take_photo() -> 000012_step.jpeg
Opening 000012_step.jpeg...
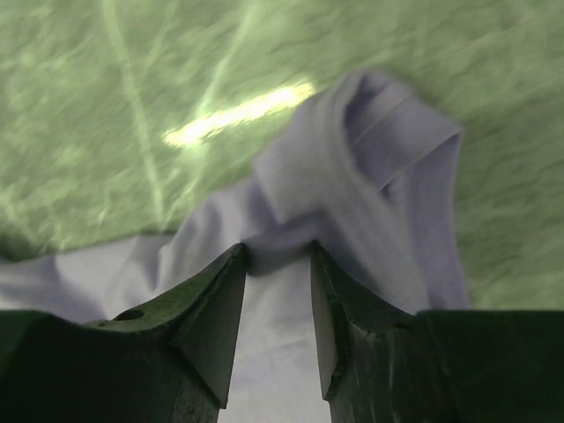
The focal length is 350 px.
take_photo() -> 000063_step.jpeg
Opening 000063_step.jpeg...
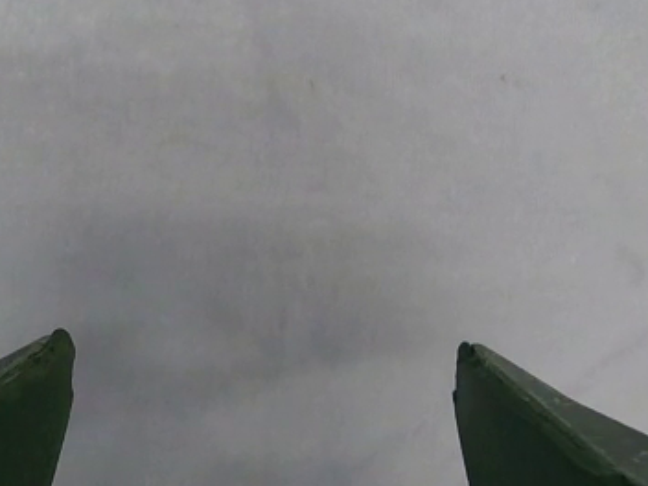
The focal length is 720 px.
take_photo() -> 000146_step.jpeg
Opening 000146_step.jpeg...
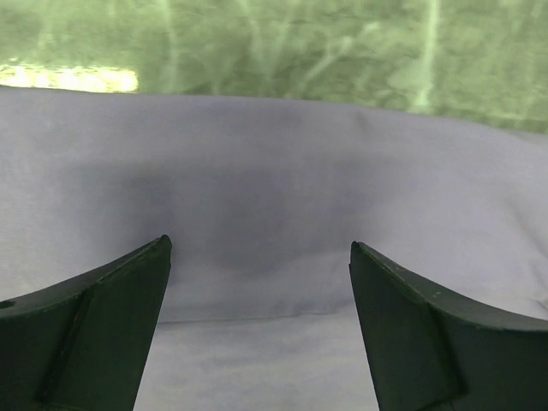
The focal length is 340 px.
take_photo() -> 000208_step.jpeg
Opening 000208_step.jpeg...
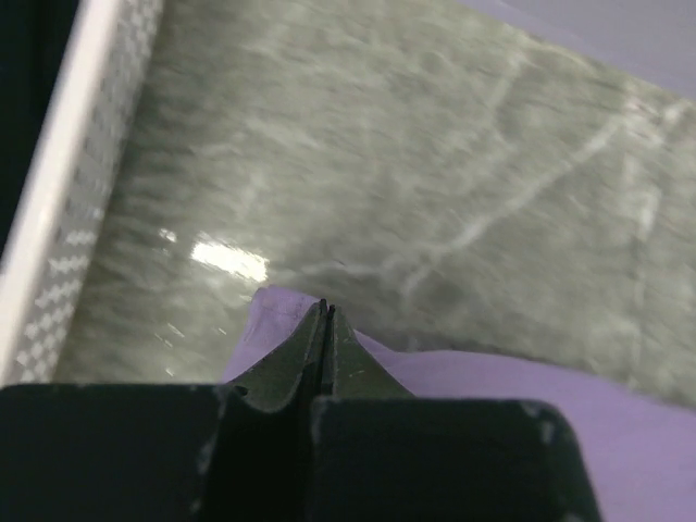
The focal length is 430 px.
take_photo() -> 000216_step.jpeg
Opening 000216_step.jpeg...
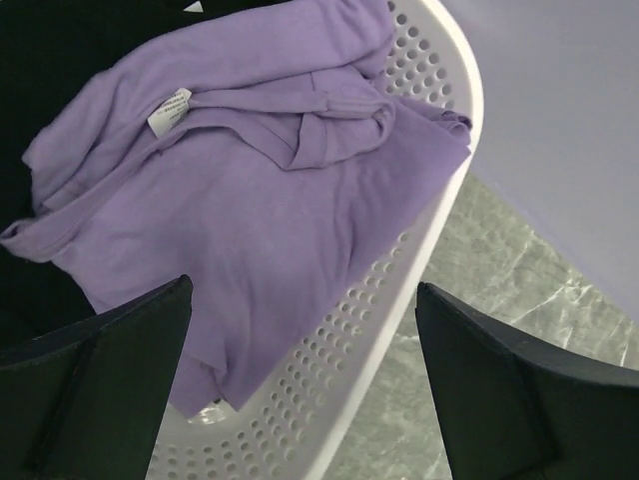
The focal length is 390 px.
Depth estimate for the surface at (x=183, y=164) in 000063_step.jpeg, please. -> about 21.2 cm
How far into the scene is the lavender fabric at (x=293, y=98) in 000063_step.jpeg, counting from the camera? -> about 22.6 cm
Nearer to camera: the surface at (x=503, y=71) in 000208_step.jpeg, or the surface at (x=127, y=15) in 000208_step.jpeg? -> the surface at (x=127, y=15) in 000208_step.jpeg
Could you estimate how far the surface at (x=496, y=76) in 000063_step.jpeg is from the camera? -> about 25.6 cm
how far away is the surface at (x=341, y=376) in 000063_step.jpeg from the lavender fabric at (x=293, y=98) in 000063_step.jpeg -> about 9.1 cm
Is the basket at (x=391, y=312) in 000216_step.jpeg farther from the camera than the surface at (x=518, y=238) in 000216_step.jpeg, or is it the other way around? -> the surface at (x=518, y=238) in 000216_step.jpeg
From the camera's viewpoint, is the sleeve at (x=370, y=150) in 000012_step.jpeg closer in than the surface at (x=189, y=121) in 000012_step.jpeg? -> yes
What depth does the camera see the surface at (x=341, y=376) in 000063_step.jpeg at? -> about 23.8 cm
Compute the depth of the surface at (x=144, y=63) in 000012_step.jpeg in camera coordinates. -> about 14.9 cm
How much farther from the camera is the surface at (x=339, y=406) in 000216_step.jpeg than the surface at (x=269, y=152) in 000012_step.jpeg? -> 8.2 cm
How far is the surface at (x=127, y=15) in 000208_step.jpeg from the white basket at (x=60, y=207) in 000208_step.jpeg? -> about 7.2 cm
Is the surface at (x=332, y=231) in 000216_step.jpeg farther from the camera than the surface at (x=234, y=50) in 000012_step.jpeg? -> yes
